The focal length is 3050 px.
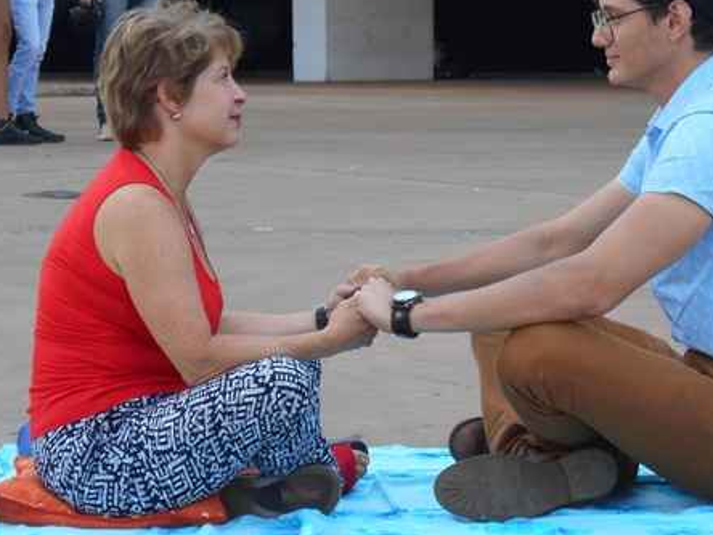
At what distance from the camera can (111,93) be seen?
6.29 metres

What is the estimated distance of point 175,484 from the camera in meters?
6.21

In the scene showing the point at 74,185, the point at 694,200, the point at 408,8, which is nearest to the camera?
the point at 694,200

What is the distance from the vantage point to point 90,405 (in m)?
6.28

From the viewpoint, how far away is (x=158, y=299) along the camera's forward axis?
240 inches

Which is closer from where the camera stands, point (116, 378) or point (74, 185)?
point (116, 378)

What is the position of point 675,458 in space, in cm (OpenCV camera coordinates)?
(66, 40, 631)

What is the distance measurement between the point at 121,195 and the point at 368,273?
0.75m

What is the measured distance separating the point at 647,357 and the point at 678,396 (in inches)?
4.0

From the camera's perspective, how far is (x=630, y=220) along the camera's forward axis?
19.9ft

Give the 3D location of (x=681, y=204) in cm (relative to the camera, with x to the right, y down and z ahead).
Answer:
(65, -13, 608)

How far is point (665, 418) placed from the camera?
20.2 ft

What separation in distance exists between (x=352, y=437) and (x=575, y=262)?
1554mm

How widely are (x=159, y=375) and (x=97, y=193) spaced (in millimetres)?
434

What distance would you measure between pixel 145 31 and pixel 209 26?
14cm

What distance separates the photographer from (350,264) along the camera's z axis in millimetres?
11580

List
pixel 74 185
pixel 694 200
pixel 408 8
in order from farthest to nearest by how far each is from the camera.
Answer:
pixel 408 8
pixel 74 185
pixel 694 200

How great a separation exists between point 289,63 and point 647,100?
2107 centimetres

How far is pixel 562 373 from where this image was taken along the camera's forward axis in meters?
6.12

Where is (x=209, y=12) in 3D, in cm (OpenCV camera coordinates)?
(-31, -53, 635)

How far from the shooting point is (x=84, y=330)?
20.6ft

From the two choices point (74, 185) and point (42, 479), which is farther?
point (74, 185)

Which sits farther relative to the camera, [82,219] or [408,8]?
[408,8]
